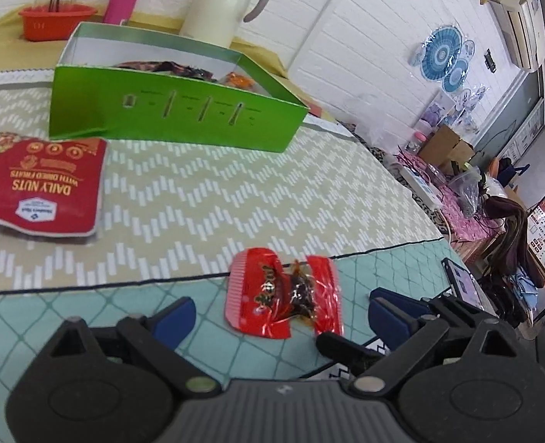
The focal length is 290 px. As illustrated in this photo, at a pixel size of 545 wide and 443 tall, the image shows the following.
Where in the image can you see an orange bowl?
(56, 21)

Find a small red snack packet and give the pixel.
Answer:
(284, 293)

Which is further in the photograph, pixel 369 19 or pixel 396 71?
pixel 396 71

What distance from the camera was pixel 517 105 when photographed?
5.538 feet

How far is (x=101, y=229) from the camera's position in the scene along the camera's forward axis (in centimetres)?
16.5

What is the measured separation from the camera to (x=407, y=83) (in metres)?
1.08

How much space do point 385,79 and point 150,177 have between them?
113.0 centimetres

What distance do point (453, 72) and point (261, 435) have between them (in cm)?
165.4

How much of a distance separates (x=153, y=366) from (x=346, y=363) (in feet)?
0.44

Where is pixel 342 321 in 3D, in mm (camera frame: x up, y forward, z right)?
(-76, 205, 53)

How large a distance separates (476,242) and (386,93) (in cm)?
77.6

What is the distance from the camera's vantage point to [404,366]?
0.06 metres

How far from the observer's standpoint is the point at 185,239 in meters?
0.20

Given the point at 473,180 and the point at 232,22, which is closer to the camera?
the point at 232,22

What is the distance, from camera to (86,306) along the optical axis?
0.13 meters

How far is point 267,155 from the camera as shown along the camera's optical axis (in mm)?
344

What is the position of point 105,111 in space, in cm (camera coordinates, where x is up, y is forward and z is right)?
(9.6, 20.6, -14.6)

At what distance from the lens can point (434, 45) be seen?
37.40 inches

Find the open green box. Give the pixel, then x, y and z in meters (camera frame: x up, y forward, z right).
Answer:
(170,106), at (0.106, 0.238, -0.095)

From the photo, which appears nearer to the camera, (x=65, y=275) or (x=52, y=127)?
(x=65, y=275)
